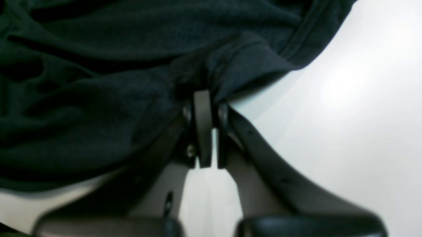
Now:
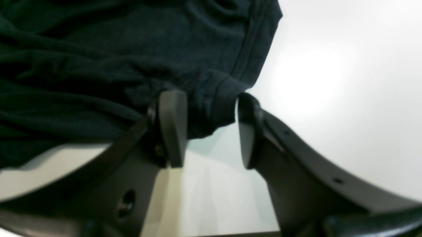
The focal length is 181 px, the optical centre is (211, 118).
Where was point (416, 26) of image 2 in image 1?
out of view
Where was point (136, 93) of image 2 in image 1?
[181, 82]
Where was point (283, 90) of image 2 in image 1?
[357, 89]
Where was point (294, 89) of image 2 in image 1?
[372, 89]
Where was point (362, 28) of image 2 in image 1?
out of view
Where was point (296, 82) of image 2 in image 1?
[376, 81]
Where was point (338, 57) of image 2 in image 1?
out of view
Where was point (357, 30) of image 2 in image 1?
out of view
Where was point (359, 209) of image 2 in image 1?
on the gripper
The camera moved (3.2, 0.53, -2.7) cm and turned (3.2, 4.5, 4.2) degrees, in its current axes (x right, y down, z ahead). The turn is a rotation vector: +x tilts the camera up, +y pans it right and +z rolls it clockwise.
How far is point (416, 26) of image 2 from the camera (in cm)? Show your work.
In image 1: out of view, so can't triangulate
Depth ≈ 19.8 cm
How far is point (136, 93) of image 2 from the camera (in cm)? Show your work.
In image 1: (181, 82)
Lens distortion: small
Without the rotation = (181, 82) rotated by (-3.2, -4.5, -4.2) degrees = (164, 95)
Parallax in x = 164 − 136 = 28 px
Pixels from centre = 164 − 211 = -47 px
Depth = (focal length × move right − pixels from centre × move ahead) / parallax = (181 × 3.2 − (-47) × (-2.7)) / 28 = (579.2 − 126.9) / 28 = 452.3 / 28 = 16.2 cm
